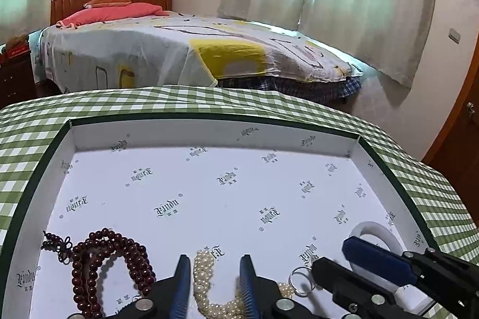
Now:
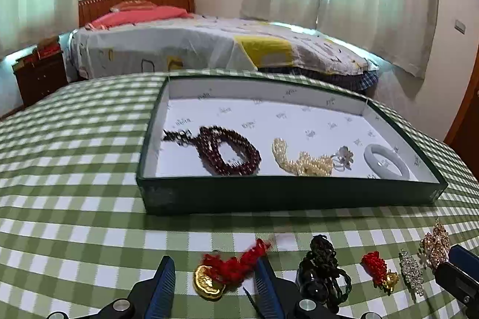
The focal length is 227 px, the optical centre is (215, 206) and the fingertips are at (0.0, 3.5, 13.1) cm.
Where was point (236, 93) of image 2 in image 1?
[166, 138]
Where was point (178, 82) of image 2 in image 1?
[84, 128]
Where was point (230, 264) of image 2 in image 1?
out of view
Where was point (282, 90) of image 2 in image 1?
[236, 129]
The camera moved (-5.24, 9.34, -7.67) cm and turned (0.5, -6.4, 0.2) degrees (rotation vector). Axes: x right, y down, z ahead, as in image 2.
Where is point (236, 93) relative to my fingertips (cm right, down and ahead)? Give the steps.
In image 1: (166, 138)
Lens distortion: too large to triangulate
Depth by eye ~ 28.2 cm
Right of the camera ~ 2.8 cm
Down from the camera ~ -15.5 cm
Offset = (right, down, depth) - fingertips = (2.8, -15.5, 28.2) - (0.0, 3.5, 13.1) = (2.8, -19.0, 15.1) cm
If I closed now, would that point be between the fingertips? no
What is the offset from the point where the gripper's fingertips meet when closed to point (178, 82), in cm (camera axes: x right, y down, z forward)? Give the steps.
In image 1: (84, 128)
Lens distortion: too large to triangulate
Depth by eye ~ 26.5 cm
Right of the camera ~ -4.9 cm
Down from the camera ~ -16.3 cm
Offset = (right, down, depth) - fingertips = (-4.9, -16.3, 26.5) - (0.0, 3.5, 13.1) = (-4.9, -19.8, 13.4) cm
If I closed now, would that point be between the fingertips? no
